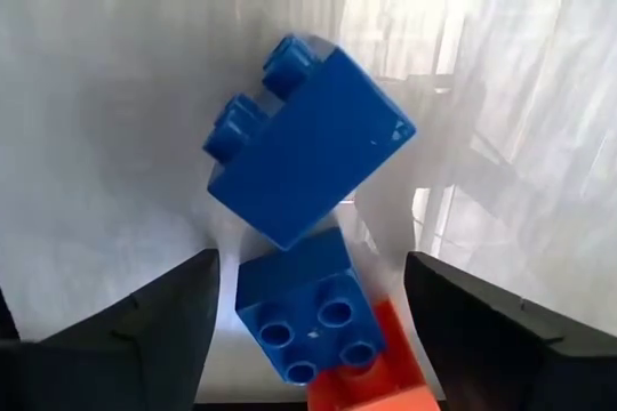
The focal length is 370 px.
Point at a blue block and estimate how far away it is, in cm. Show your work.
Location: (304, 309)
Edge pixels: (253, 335), (361, 291)
Size in pixels = sqrt((361 - 253)**2 + (335 - 291)**2) = 117 px
Physical size ~ 2.7 cm
Distance from the camera = focal length * physical size / size in pixels = 370 * 2.7 / 117 = 8.5 cm
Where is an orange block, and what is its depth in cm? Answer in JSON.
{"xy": [385, 387], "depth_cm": 9.2}
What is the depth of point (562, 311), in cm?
11.7
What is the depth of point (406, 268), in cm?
10.7
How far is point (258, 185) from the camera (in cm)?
6.7
